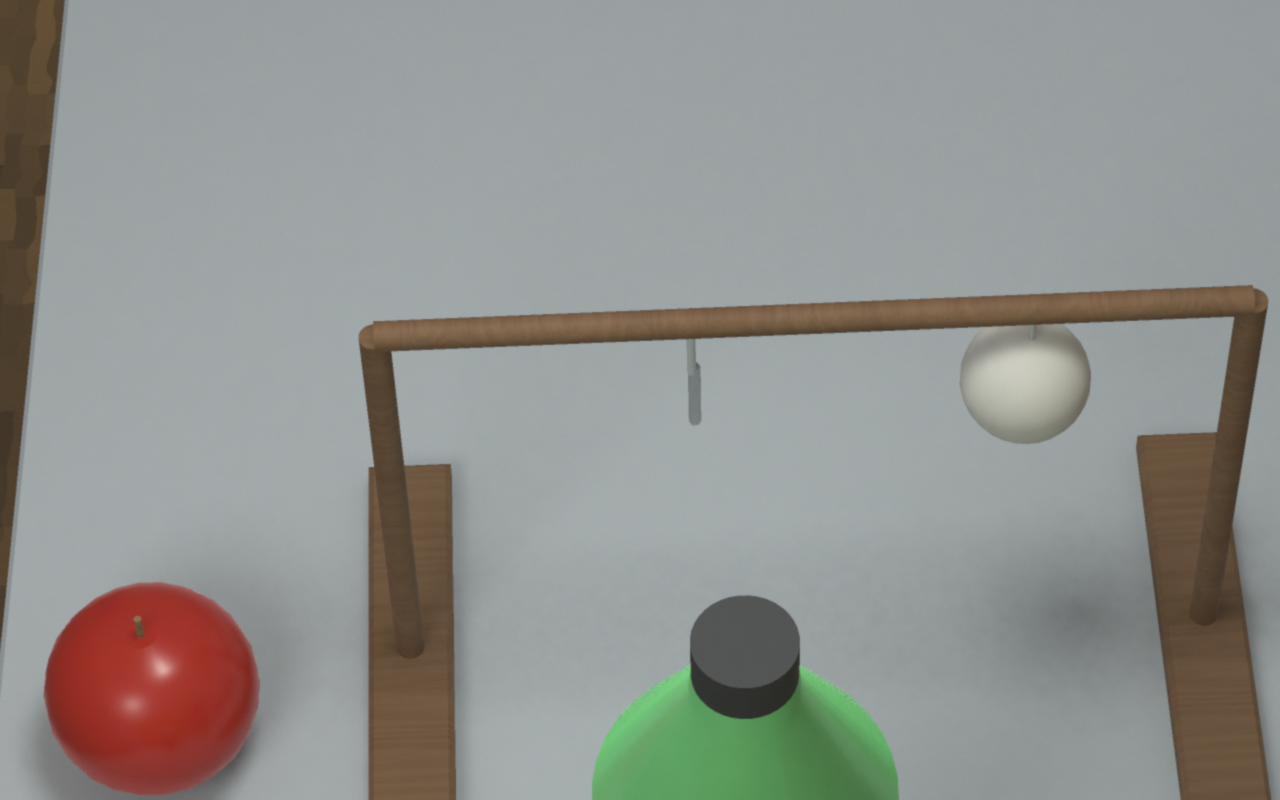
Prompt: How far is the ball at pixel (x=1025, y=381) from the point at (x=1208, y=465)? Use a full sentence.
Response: Measured point to point, the ball at pixel (x=1025, y=381) and the point at (x=1208, y=465) are 0.20 metres apart.

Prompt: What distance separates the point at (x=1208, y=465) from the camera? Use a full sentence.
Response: Measured from the camera, the point at (x=1208, y=465) is 1.56 metres away.

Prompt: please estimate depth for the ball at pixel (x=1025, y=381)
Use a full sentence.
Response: The estimated depth of the ball at pixel (x=1025, y=381) from the camera is 1.39 metres.

